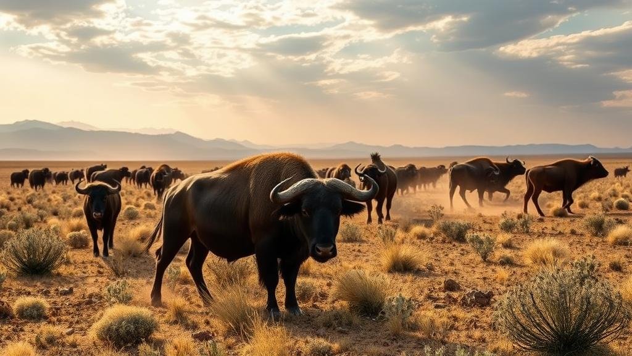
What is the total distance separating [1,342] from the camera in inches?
248

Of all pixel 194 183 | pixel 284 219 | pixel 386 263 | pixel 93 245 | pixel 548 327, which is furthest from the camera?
pixel 93 245

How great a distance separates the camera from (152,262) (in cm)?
1243

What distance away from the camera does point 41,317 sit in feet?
24.4

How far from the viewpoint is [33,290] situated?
30.3 ft

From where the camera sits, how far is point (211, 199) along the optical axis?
7457mm

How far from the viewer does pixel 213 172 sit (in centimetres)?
817

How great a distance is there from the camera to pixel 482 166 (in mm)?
26266

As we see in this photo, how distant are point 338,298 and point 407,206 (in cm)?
1821

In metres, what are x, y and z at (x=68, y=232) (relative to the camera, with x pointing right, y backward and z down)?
(-9.01, -16.58, 1.99)

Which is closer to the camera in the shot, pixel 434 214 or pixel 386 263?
pixel 386 263

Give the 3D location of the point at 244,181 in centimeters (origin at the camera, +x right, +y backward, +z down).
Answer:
(-115, -736, 5)

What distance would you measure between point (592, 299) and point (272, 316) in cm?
420

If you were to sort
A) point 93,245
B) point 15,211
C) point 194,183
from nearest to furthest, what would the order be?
point 194,183 → point 93,245 → point 15,211

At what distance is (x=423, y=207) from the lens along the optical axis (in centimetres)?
2584

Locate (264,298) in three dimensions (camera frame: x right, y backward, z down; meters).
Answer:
(-0.93, -8.24, 2.19)

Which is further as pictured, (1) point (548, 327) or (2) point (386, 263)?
(2) point (386, 263)

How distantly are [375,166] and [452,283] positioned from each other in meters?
10.4

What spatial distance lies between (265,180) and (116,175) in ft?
99.0

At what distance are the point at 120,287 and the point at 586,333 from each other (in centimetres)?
706

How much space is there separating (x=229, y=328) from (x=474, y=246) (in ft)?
25.2

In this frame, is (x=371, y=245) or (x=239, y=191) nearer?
(x=239, y=191)

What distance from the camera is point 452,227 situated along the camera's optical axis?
14836mm
